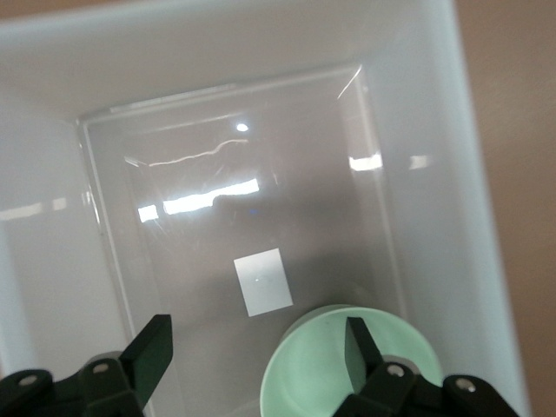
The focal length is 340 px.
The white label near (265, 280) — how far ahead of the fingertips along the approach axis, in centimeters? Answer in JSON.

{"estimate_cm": 9.7}

